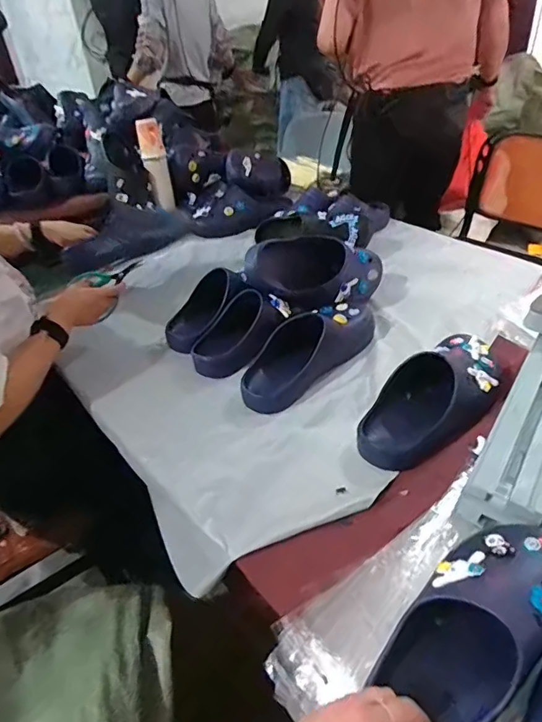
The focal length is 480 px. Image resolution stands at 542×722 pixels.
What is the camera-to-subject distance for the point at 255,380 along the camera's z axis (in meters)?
0.795

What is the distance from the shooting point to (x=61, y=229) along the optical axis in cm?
107.4

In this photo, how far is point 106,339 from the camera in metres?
0.923

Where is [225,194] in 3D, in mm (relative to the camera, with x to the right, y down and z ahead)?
(-133, -488, 1398)

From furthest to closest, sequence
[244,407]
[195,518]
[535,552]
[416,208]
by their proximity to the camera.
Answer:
[416,208]
[244,407]
[195,518]
[535,552]

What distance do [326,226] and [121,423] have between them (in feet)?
2.241

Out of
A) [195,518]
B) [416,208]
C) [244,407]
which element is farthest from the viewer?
[416,208]

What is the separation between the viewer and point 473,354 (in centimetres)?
76.8

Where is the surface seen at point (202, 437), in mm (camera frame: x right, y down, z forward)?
(-107, 120, 747)

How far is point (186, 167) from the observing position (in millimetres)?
1387

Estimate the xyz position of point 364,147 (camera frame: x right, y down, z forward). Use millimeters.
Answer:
(316, -722, 1614)

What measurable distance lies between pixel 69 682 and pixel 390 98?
1628 millimetres

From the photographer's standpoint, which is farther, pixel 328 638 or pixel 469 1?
pixel 469 1

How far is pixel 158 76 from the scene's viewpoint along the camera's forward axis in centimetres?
210.7

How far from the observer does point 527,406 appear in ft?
2.120

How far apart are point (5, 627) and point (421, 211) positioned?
5.851 feet

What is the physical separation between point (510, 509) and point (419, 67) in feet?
4.595

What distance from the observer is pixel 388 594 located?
1.650 feet

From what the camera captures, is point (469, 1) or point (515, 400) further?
point (469, 1)

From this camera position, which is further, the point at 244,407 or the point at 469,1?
the point at 469,1

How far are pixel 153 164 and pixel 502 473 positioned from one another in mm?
1209

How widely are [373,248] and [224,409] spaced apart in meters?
0.685

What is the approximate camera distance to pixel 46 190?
1.305 meters
